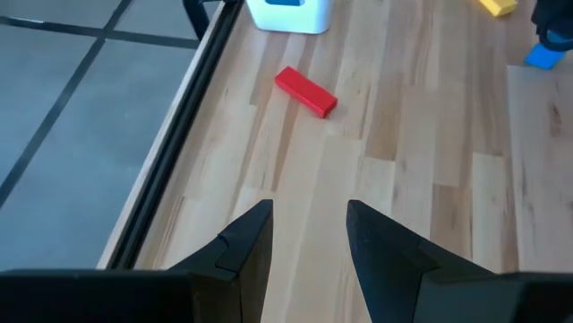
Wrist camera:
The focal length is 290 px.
For the TCP to reach the red block, what translation is needed in the TCP frame?
[A] left: 1 centimetre, then up: 3 centimetres, then forward: 32 centimetres
[B] left: 1 centimetre, then down: 3 centimetres, then forward: 32 centimetres
=> A
In the wrist cam view, is the white bin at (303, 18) up or down from where the gripper points, and by how much?
[A] down: 11 centimetres
[B] up: 11 centimetres
=> B
How far does the hand need to go straight ahead to be even with the white bin?
[A] 17 centimetres
[B] 181 centimetres
[C] 38 centimetres
[D] 83 centimetres
=> C
